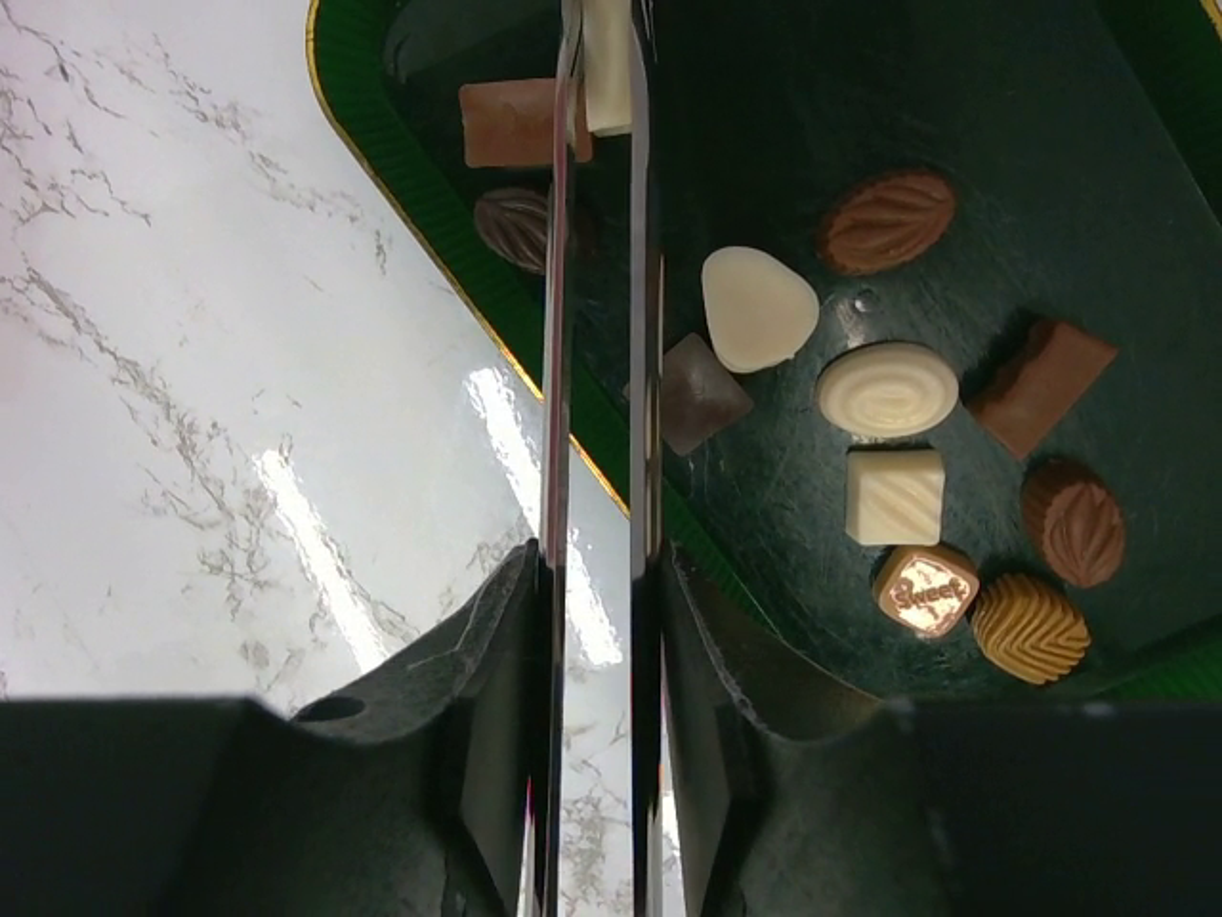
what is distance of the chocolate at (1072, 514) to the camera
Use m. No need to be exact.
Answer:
0.20 m.
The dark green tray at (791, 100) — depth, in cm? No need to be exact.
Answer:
20 cm.
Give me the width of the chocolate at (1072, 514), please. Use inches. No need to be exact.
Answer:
1 in.
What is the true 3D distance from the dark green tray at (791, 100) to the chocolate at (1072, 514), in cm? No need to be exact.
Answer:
14 cm.
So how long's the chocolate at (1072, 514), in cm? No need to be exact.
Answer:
4 cm.
